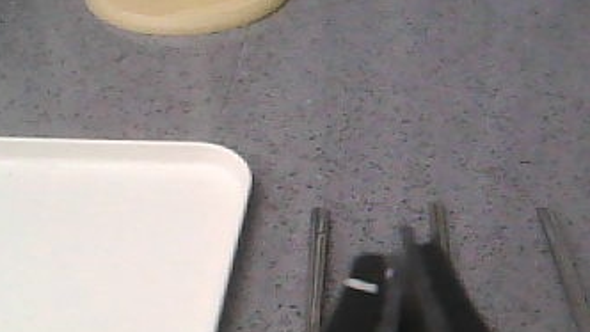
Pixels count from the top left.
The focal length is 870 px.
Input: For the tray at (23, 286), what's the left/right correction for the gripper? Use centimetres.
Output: 16.9 left
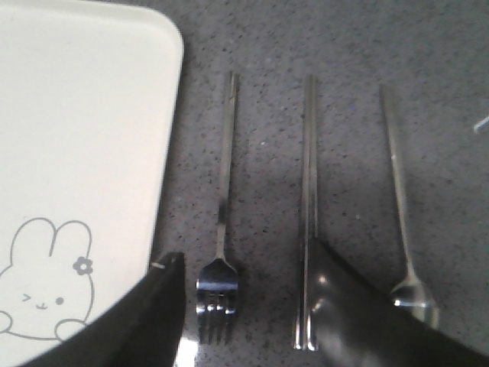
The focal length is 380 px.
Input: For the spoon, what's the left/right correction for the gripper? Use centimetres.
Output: 10.5 right
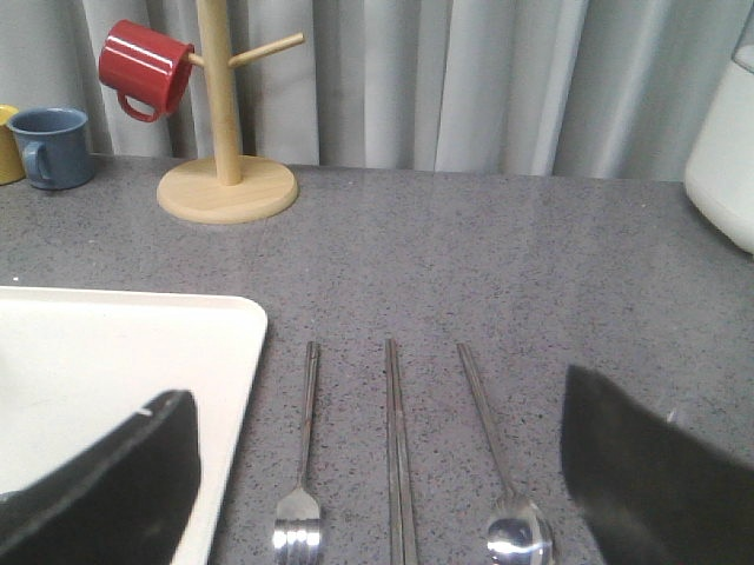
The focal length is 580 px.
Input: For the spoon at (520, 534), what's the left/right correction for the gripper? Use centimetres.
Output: 7.7 right
